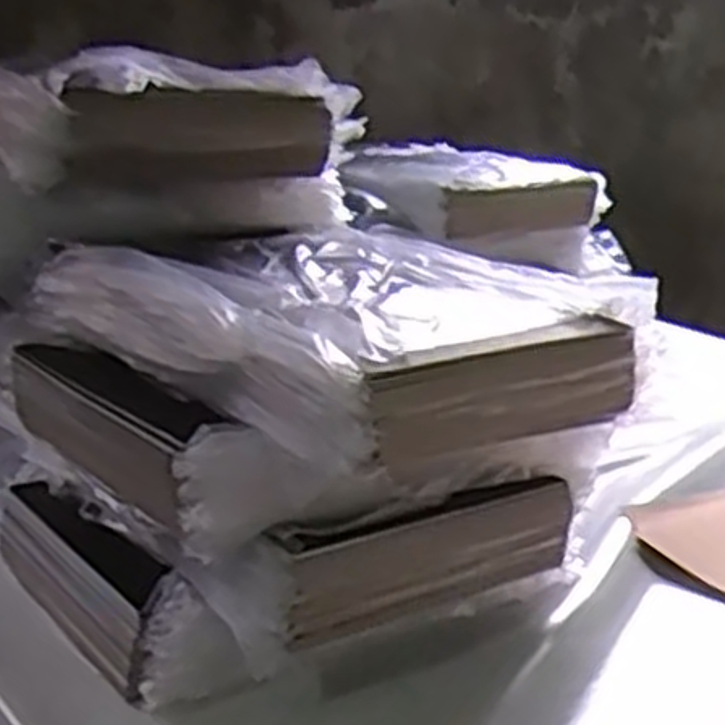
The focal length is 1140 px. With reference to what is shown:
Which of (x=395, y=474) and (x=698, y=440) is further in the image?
(x=698, y=440)

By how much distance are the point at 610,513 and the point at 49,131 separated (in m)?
0.611

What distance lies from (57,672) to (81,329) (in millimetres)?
263

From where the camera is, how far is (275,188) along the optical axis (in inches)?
41.26

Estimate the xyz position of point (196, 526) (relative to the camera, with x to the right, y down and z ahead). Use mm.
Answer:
(-102, 101, 697)

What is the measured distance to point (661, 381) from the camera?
5.080ft

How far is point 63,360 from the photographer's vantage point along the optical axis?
0.872 meters

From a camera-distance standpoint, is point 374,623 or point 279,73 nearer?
point 374,623

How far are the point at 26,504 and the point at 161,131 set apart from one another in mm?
322

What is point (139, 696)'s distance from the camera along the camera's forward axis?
740mm

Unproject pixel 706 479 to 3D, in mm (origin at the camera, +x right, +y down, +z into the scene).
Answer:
(357, 122, 1165)

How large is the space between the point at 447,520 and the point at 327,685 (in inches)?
5.47

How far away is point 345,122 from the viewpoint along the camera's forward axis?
104.9cm

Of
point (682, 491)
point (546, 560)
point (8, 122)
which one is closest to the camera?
point (546, 560)

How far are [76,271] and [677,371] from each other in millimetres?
931

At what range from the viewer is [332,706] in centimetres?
75.7

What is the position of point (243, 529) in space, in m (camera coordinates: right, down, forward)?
(-0.074, 0.105, 0.708)

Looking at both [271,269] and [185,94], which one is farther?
[185,94]

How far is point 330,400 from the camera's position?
26.19 inches

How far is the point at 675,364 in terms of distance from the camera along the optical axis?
5.016ft

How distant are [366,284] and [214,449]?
0.208 meters

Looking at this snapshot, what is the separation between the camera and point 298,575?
71.3 cm

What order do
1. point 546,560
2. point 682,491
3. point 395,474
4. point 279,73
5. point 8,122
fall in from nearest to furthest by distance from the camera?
point 395,474 → point 546,560 → point 8,122 → point 279,73 → point 682,491
